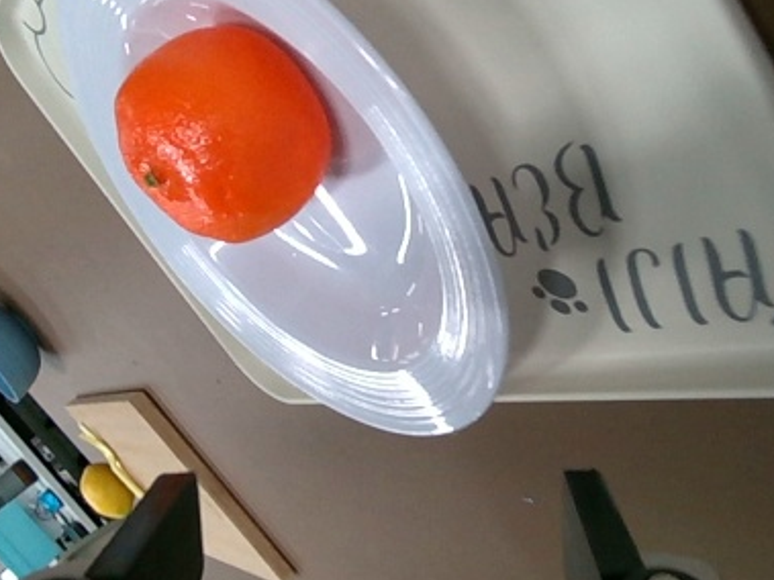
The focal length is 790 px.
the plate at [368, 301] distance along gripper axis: 169 millimeters
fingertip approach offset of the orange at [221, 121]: 97 millimeters
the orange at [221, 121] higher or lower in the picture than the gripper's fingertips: higher
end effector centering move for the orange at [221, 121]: 56 millimeters to the left, then 76 millimeters up
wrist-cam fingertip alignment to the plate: 15 millimeters to the left, then 1 millimeter up
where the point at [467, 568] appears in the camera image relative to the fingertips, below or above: below
